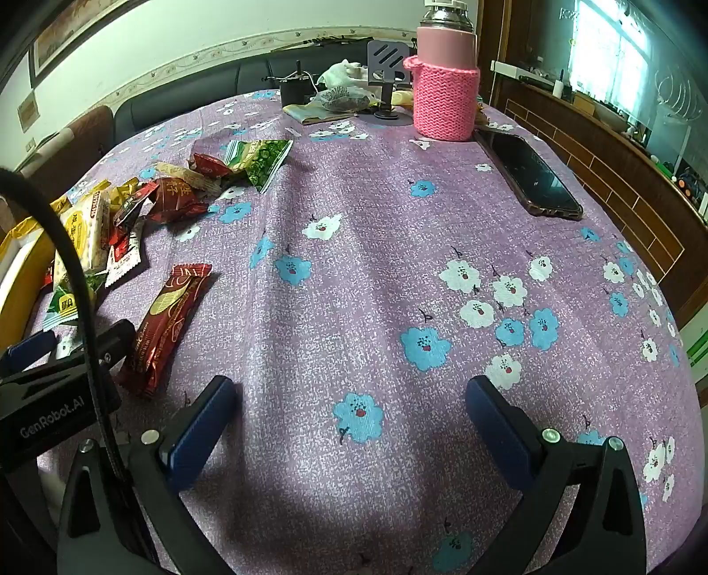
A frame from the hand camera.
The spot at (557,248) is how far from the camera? 16 cm
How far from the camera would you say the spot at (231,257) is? 16 cm
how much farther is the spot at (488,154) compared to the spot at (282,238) 8 cm
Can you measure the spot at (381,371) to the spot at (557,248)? 17 cm
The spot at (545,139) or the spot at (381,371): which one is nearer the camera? the spot at (381,371)
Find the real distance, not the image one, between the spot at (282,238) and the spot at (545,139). 106 cm
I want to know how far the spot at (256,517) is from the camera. 7 cm
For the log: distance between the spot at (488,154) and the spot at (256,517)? 35 cm
